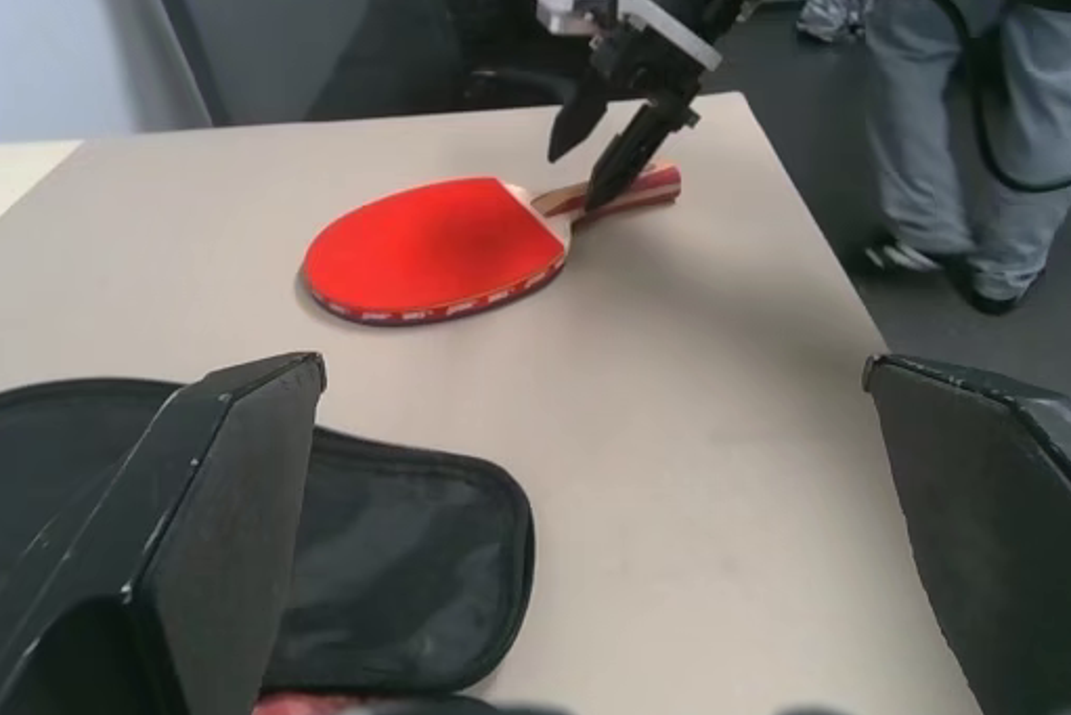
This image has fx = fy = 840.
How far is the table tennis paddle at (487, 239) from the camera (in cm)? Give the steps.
Physical span ≈ 23.6 cm
Endpoints: (304, 285), (678, 192)
Span in the image = √((678 - 304)² + (285 - 192)²) = 385 px
Distance = focal length · physical span / span in the image = 840 · 23.6 / 385 = 51.5 cm
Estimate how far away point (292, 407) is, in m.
0.092
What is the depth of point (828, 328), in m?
0.413
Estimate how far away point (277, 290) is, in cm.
48.2
